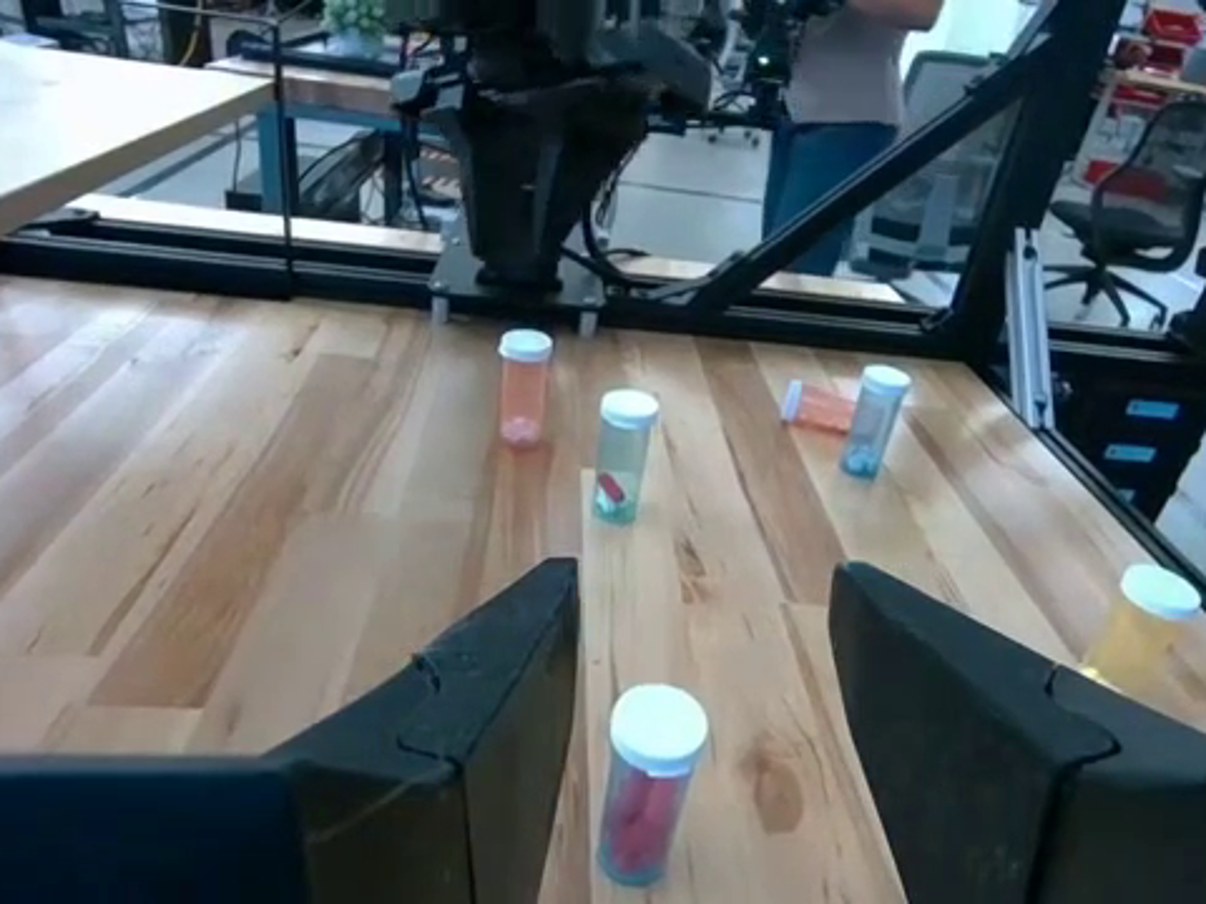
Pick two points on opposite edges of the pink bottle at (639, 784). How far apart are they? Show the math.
Physical size ≈ 2.2 cm
Opposite edges: (609, 782), (686, 788)
Size in pixels = √((686 − 609)² + (788 − 782)²) = 77 px
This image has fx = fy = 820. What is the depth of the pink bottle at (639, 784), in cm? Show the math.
Depth = focal length × physical size ÷ size in pixels = 820 × 2.2 ÷ 77 = 23.4 cm
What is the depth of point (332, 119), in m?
1.46
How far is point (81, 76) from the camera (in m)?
0.43
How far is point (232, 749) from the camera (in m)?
0.26
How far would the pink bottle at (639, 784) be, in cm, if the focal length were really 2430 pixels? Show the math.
Depth = focal length × physical size ÷ size in pixels = 2430 × 2.2 ÷ 77 = 69.4 cm
